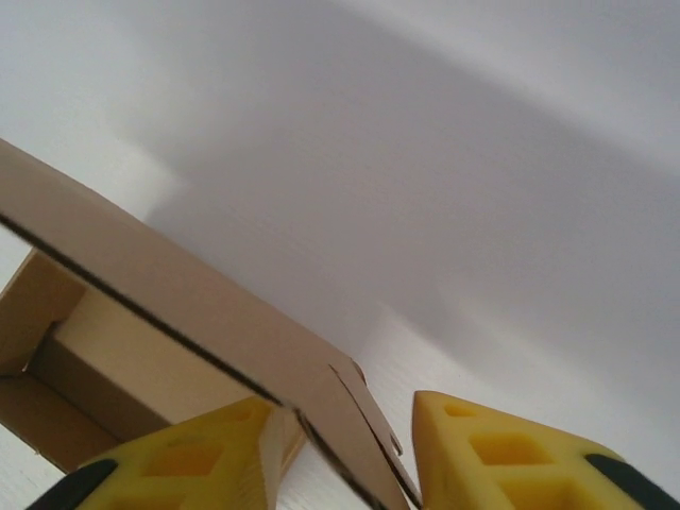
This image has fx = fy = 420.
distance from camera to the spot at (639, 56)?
0.221 m
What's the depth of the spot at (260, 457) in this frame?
0.071 m
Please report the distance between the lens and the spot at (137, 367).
0.227 m
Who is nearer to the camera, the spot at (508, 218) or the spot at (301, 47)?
The spot at (508, 218)
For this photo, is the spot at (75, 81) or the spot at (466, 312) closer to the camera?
The spot at (466, 312)
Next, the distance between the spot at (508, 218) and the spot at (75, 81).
0.285 m
